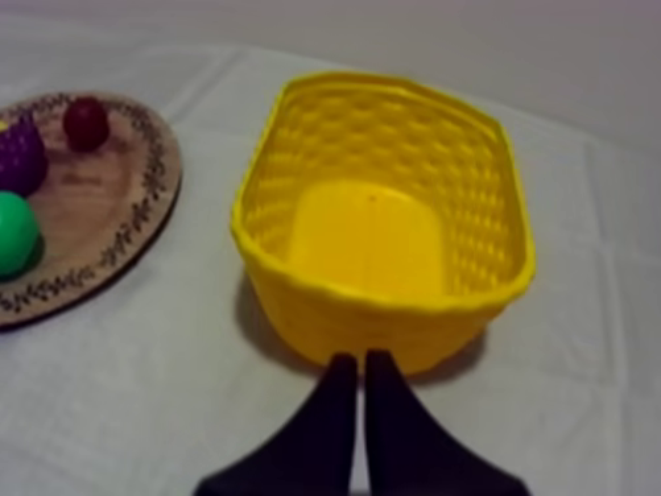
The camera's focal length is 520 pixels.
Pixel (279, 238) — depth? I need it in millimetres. It's roughly 384 millimetres from the lens.
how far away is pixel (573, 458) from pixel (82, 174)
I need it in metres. ~0.471 metres
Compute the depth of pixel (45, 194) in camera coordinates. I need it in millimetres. Roughly 414 millimetres from the viewpoint.
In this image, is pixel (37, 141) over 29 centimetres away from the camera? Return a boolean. true
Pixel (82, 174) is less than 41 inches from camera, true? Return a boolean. true
